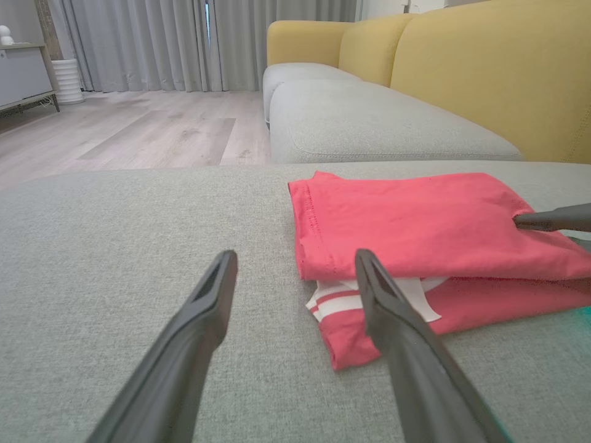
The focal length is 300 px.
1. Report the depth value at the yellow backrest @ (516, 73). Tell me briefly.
Approximately 0.751 m.
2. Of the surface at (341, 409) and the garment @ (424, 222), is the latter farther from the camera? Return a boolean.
true
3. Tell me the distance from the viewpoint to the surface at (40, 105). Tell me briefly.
About 2.630 m.
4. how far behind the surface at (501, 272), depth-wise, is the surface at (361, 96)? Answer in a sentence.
The surface at (361, 96) is farther by 0.819 m.
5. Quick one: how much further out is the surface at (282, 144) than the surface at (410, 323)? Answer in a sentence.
The surface at (282, 144) is 0.700 m farther back.
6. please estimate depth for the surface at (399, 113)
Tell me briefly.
Depth: 0.790 m.
